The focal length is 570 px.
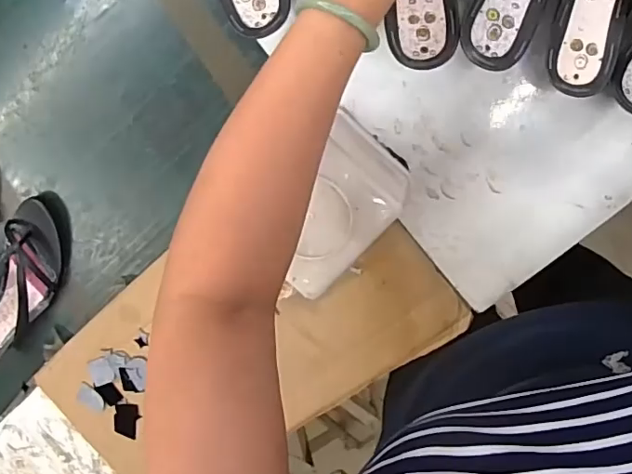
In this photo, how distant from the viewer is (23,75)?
60.4 cm

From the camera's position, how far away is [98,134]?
601 mm

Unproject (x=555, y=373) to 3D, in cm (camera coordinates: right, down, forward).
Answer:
(16.9, 10.2, 37.8)

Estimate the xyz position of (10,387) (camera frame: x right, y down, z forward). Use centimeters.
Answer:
(-44.9, 21.5, 71.7)

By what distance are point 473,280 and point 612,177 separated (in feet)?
0.546

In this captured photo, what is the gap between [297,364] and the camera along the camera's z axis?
59.8 cm

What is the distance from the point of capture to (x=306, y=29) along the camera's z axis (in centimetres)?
32.5

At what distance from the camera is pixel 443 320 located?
558 millimetres

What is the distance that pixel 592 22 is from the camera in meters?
0.398

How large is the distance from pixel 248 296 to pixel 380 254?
0.241 metres

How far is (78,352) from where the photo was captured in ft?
2.122

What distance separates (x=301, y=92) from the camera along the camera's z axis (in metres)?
0.315

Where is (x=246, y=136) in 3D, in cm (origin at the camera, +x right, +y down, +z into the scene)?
(-4.0, -5.5, 31.4)

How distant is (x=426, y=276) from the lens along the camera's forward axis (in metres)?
0.544
